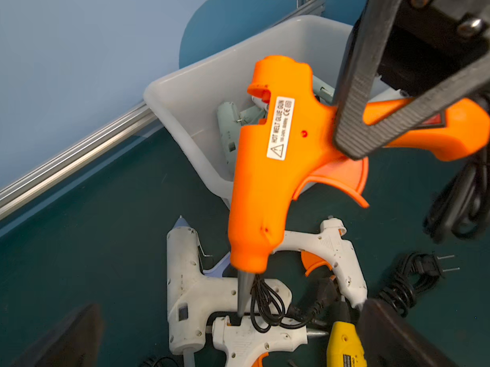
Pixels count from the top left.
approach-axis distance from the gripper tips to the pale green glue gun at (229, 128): 34.8 centimeters
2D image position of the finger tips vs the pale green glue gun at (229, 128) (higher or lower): lower
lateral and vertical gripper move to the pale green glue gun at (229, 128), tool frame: left: 0.6 centimeters, down: 8.6 centimeters
